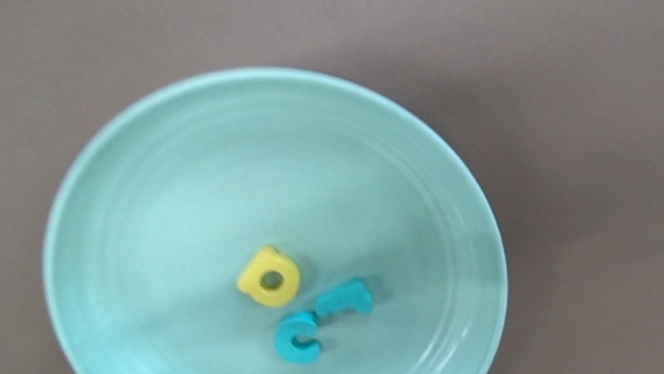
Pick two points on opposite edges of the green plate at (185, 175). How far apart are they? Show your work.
Real size ≈ 19.3 cm
Edge pixels: (63, 182), (489, 365)
Apparent size = √((489 - 63)² + (365 - 182)²) = 464 px
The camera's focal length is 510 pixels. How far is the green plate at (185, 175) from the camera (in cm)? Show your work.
Depth = focal length · real size / apparent size = 510 · 19.3 / 464 = 21.2 cm
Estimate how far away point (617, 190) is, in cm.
22.9
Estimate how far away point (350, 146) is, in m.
0.212
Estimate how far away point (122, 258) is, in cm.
23.1
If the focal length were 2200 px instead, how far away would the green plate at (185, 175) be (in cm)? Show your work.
Depth = focal length · real size / apparent size = 2200 · 19.3 / 464 = 91.5 cm
